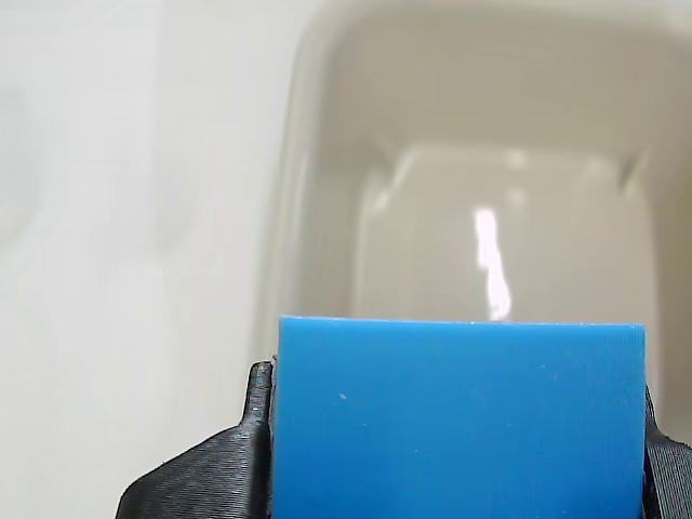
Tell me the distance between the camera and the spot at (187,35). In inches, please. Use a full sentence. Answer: Relative to the camera, the spot at (187,35) sits at a depth of 15.1 in.
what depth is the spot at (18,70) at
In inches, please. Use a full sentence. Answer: The camera is separated from the spot at (18,70) by 14.9 in.
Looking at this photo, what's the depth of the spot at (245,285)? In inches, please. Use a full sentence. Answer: The range from the camera to the spot at (245,285) is 13.2 in.
